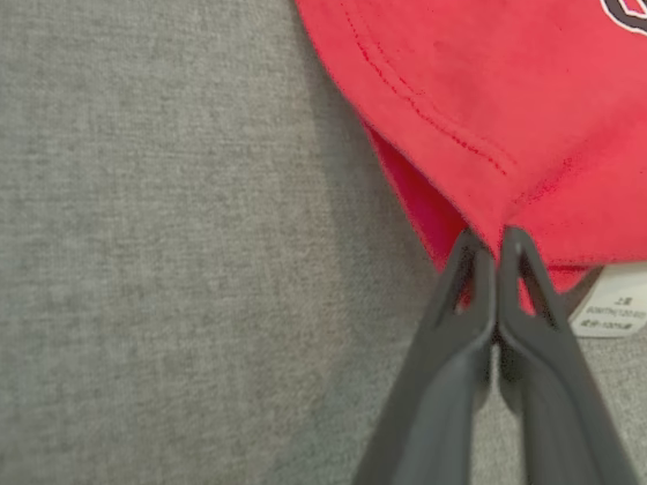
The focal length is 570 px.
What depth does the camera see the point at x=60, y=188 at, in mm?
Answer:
From the viewpoint of this photo, the point at x=60, y=188 is 121 mm away.
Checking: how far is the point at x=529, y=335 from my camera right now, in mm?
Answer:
The point at x=529, y=335 has a depth from the camera of 78 mm.
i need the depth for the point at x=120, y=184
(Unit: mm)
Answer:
The photo places the point at x=120, y=184 at a depth of 125 mm.
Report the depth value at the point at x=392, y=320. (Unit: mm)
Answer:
The range from the camera to the point at x=392, y=320 is 134 mm.
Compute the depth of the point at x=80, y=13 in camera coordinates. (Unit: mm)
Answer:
The scene depth at the point at x=80, y=13 is 136 mm.
